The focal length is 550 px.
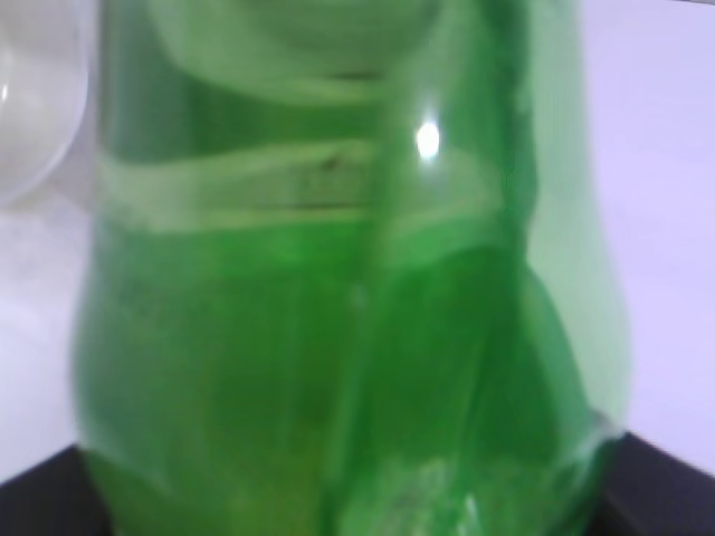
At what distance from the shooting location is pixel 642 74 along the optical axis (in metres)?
0.284

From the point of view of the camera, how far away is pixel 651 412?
27.7 centimetres

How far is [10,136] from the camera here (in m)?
0.257

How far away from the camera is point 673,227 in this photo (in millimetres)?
280

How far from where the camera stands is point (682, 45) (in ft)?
0.913

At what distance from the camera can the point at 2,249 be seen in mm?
248

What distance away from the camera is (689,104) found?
0.275 meters
